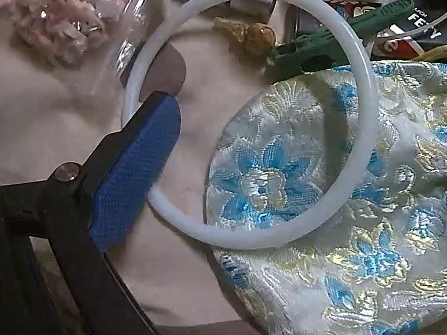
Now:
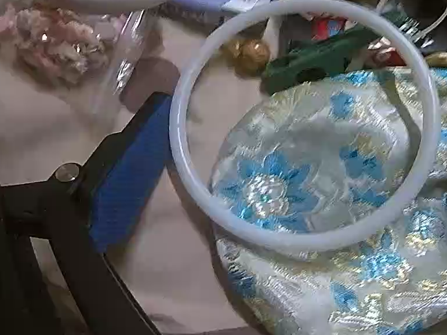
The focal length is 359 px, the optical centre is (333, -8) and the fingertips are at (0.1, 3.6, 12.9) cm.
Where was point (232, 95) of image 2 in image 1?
[234, 81]
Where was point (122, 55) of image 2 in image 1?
[124, 35]
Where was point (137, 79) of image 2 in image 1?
[138, 60]
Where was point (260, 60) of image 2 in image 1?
[265, 46]
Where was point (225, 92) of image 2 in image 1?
[227, 78]
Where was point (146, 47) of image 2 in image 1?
[149, 27]
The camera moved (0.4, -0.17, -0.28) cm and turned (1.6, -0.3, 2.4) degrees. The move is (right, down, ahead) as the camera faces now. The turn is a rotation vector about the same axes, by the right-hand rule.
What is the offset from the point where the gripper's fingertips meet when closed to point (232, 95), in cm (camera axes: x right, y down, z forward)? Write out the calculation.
Same point in image 1: (234, 81)
Lens distortion: small
Corrected for the turn = (234, 81) rotated by (-1.6, 0.3, -2.4) degrees = (239, 96)
Shift in x = 239 - 232 = 7 px, too small to triangulate
Depth by eye ≈ 11.9 cm
Right of the camera ≈ -3.5 cm
Down from the camera ≈ 3.6 cm
From the fingertips = (right, down, depth) - fingertips = (-3.5, 3.6, 11.9) - (0.1, 3.6, 12.9) = (-3.6, 0.0, -1.0) cm
If I closed now, would that point be between the fingertips? maybe
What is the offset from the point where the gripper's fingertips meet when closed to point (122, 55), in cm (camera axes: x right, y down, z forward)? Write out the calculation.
Same point in image 1: (124, 35)
Lens distortion: too large to triangulate
Depth by eye ≈ 11.1 cm
Right of the camera ≈ -7.6 cm
Down from the camera ≈ 2.2 cm
From the fingertips = (right, down, depth) - fingertips = (-7.6, 2.2, 11.1) - (0.1, 3.6, 12.9) = (-7.7, -1.4, -1.8) cm
If I closed now, would that point be between the fingertips? no
